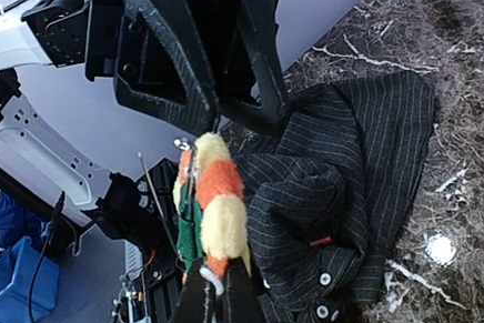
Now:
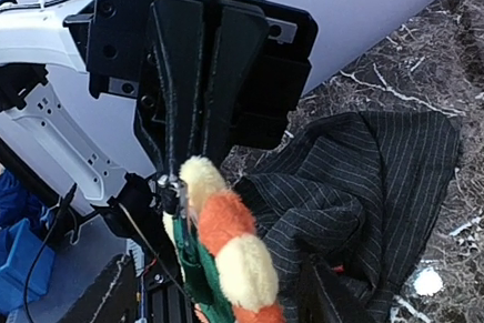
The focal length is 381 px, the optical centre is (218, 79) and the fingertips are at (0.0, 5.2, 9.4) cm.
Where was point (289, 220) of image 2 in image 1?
[262, 195]
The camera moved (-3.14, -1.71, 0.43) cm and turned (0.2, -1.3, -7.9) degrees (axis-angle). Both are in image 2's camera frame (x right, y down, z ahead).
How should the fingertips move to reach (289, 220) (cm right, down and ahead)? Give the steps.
Match in image 1: (262, 195)
Lens distortion: too large to triangulate
Estimated depth ≈ 32.2 cm
Right of the camera ≈ 6.4 cm
Down from the camera ≈ 12.6 cm
Offset = (right, down, depth) - fingertips = (6.4, 12.6, 32.2) - (0.0, 5.2, 9.4) = (6.4, 7.4, 22.8) cm
Would the fingertips close on that exact spot? no
